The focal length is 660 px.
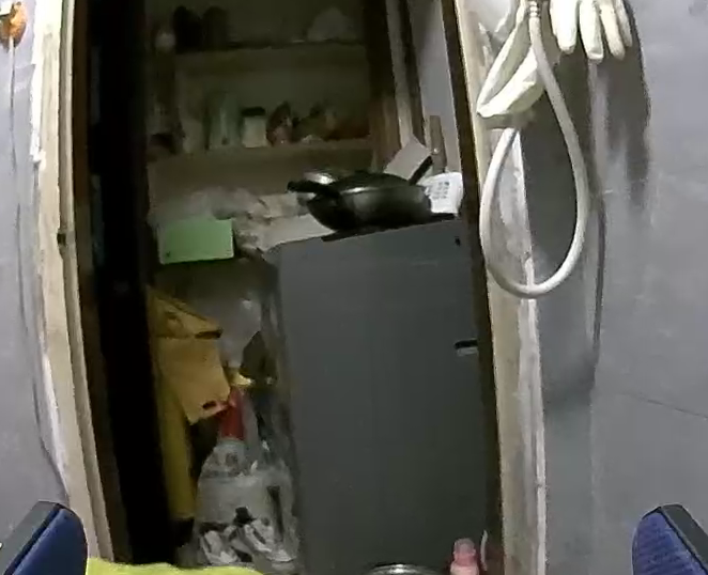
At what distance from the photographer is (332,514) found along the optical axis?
4.386ft

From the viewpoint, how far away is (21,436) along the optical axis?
3.003 feet

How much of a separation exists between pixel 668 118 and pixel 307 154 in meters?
1.660

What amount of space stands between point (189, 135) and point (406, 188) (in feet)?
3.217

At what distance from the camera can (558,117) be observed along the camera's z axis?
0.886 metres

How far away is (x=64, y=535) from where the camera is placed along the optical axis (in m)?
0.101

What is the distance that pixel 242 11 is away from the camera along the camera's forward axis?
2.271 meters

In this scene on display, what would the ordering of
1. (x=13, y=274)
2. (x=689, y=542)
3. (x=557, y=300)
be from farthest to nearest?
(x=557, y=300)
(x=13, y=274)
(x=689, y=542)

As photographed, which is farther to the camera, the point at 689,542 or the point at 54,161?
the point at 54,161

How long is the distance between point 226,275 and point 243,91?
67.3 cm

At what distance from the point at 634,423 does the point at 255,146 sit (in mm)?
1702

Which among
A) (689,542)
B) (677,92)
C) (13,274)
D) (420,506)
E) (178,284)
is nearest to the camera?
(689,542)

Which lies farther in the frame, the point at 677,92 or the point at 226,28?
the point at 226,28

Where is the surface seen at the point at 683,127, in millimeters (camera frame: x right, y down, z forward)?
(395, -196, 705)

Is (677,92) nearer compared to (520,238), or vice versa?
(677,92)

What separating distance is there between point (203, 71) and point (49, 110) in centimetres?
139.0

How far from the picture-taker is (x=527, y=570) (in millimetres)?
1025

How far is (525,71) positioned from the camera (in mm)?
889

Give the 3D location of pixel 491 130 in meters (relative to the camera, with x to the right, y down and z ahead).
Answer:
(0.218, -0.250, 1.012)

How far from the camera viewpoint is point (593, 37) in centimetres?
74.5

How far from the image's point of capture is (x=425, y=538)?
136.0 cm

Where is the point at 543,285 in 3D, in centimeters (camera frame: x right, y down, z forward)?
(27.5, -0.4, 92.7)

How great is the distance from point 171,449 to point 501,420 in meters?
1.117
